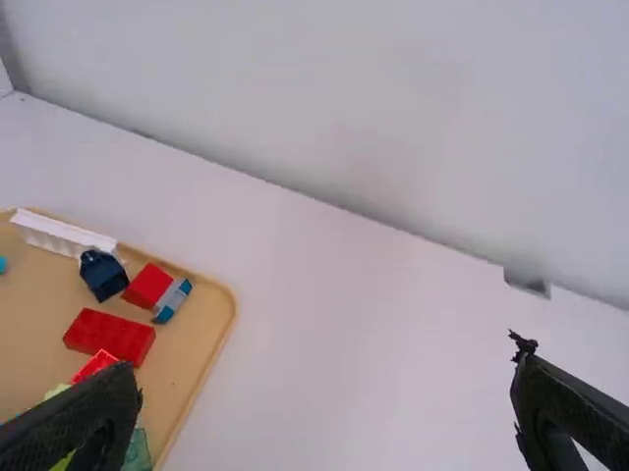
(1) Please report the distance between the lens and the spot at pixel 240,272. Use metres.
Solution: The spot at pixel 240,272 sits about 0.423 m away.
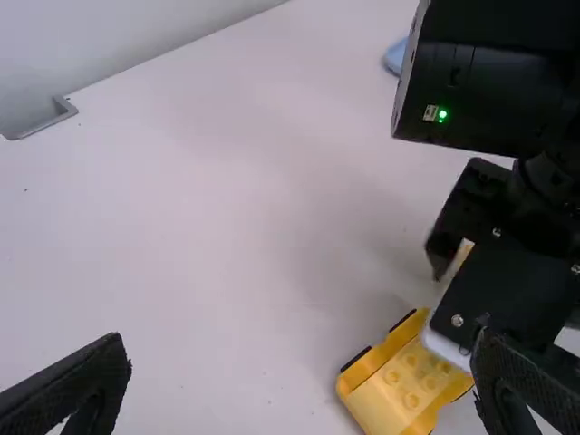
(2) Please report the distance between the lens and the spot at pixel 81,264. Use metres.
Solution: The spot at pixel 81,264 sits about 0.261 m away.
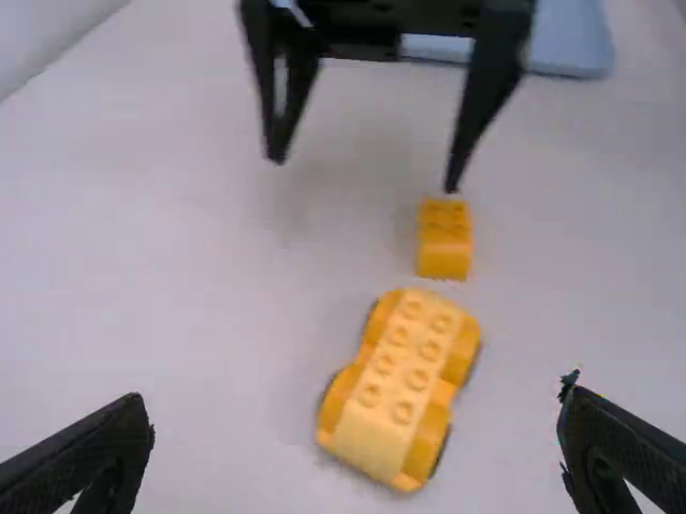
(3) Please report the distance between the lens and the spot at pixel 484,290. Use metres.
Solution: The spot at pixel 484,290 sits about 0.260 m away.
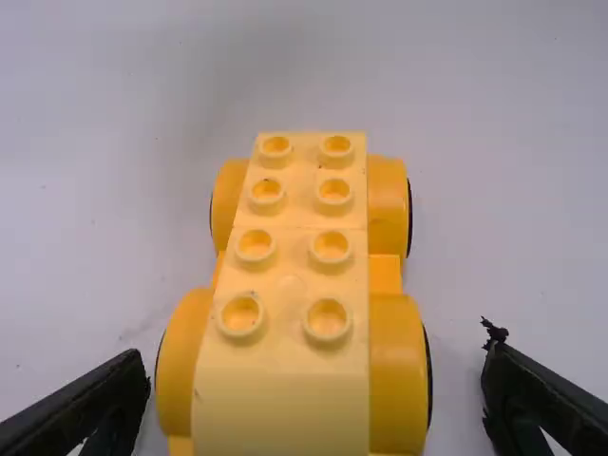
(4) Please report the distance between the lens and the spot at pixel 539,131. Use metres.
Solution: The spot at pixel 539,131 sits about 0.161 m away.
